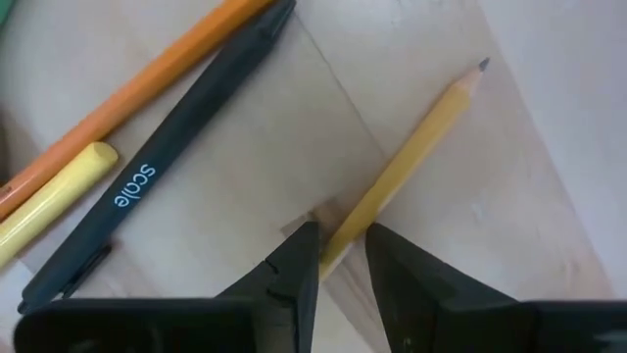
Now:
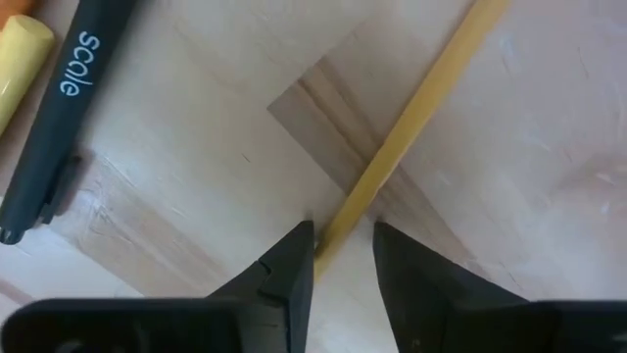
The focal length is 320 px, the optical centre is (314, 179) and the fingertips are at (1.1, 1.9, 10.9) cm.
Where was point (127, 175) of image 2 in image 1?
[148, 264]
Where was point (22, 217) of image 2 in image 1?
[48, 290]
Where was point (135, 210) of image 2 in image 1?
[147, 289]
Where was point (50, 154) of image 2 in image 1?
[91, 243]
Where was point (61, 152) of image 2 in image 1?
[98, 244]
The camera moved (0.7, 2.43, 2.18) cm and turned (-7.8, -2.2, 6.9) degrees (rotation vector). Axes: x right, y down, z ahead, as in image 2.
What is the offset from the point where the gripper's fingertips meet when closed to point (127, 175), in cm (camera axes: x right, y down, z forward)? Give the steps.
Same point in image 1: (148, 264)
Lens distortion: small
Without the rotation = (148, 264) rotated by (7.8, 2.2, -6.9) degrees = (176, 235)
Shift in y = 235 - 175 = 60 px
Pixels from centre = 235 - 179 = 56 px
Depth = (focal length * move down - pixels from centre * move ahead) / shift = (320 * 2.43 - 56 * 2.18) / 60 = (777.6 - 122.08) / 60 = 655.52 / 60 = 10.9 cm
Right of the camera = (x - centre x) * depth / focal length = (127 - 314) * 10.9 / 320 = -6.4 cm
Down from the camera = (y - centre y) * depth / focal length = (175 - 179) * 10.9 / 320 = -0.1 cm
From the fingertips = (right, down, depth) - fingertips = (-6.4, -0.1, 10.9) - (1.1, 1.9, 10.9) = (-7.5, -2.0, 0.0) cm
Between the fingers? no
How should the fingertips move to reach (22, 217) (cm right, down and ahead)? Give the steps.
Same point in image 1: (48, 290)
Lens distortion: small
Without the rotation = (48, 290) rotated by (7.8, 2.2, -6.9) degrees = (90, 269)
Shift in x = 90 - 22 = 68 px
Pixels from centre = 90 - 314 = -224 px
Depth = (focal length * move right - pixels from centre * move ahead) / shift = (320 * 0.7 - (-224) * 2.18) / 68 = (224 - (-488.32)) / 68 = 712.32 / 68 = 10.5 cm
Right of the camera = (x - centre x) * depth / focal length = (22 - 314) * 10.5 / 320 = -9.6 cm
Down from the camera = (y - centre y) * depth / focal length = (217 - 179) * 10.5 / 320 = 1.2 cm
From the fingertips = (right, down, depth) - fingertips = (-9.6, 1.2, 10.5) - (1.1, 1.9, 10.9) = (-10.7, -0.7, -0.4) cm
Between the fingers? no
